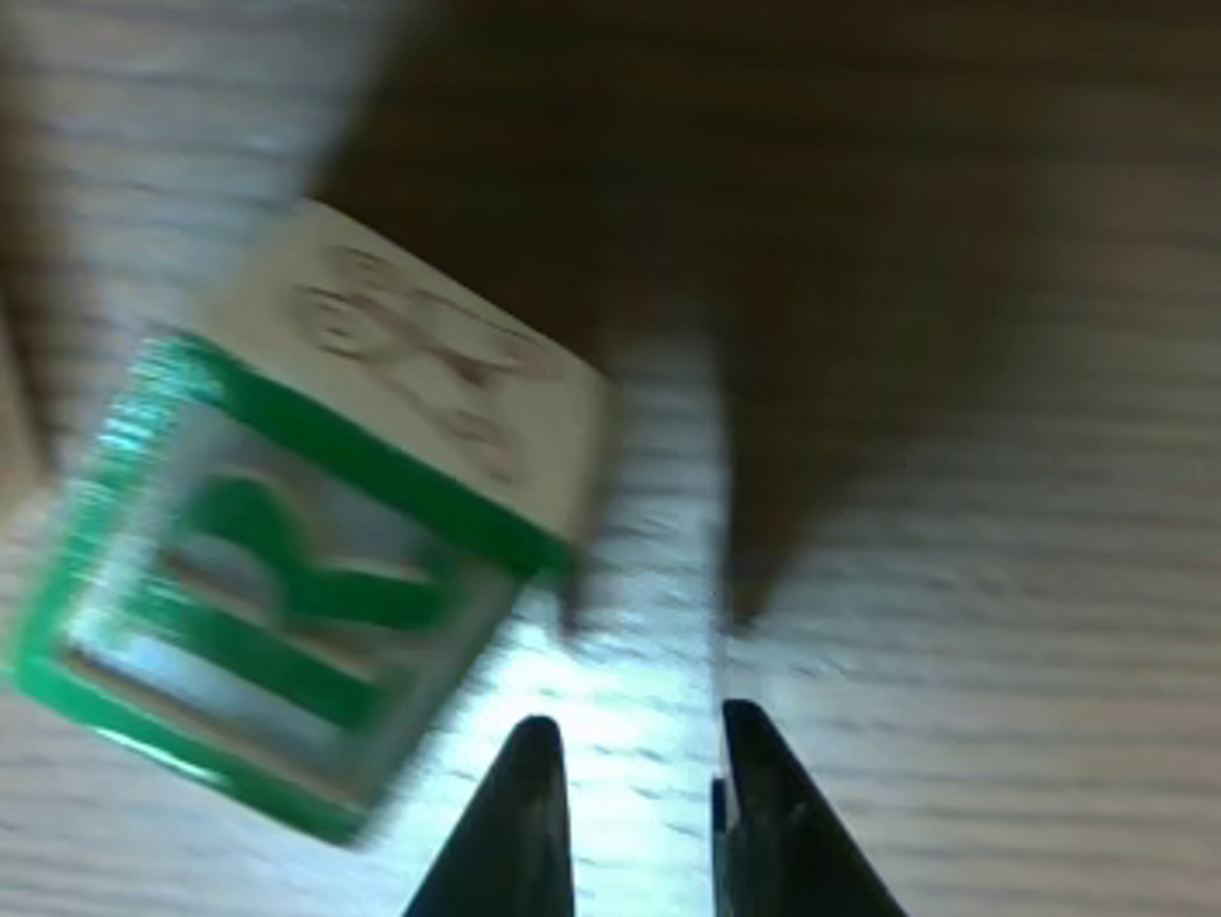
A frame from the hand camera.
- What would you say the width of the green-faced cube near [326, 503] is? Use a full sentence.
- The green-faced cube near [326, 503] has a width of 2.7 centimetres.
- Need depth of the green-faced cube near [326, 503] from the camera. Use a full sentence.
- Measured from the camera, the green-faced cube near [326, 503] is 7.0 centimetres away.
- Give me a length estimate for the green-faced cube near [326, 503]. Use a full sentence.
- The true length of the green-faced cube near [326, 503], not its pixel size, is 4.1 centimetres.
